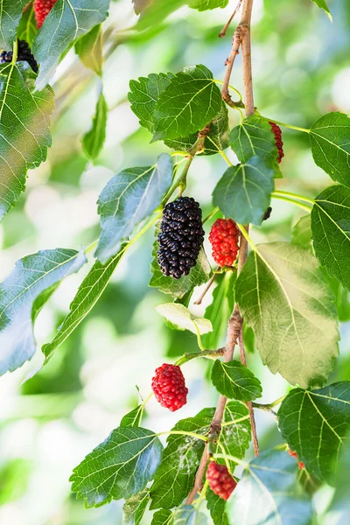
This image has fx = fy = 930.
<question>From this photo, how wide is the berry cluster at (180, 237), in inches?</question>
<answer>0.6 in.</answer>
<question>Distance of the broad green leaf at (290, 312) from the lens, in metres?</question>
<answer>0.295 m.</answer>
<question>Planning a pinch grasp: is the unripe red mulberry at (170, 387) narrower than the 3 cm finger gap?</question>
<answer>Yes.</answer>
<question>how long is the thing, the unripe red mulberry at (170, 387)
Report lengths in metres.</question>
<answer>0.018 m.</answer>
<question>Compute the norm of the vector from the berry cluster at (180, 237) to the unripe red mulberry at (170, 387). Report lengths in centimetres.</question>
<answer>6.3 cm.</answer>
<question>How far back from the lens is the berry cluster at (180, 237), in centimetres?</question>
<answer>30.8 cm.</answer>
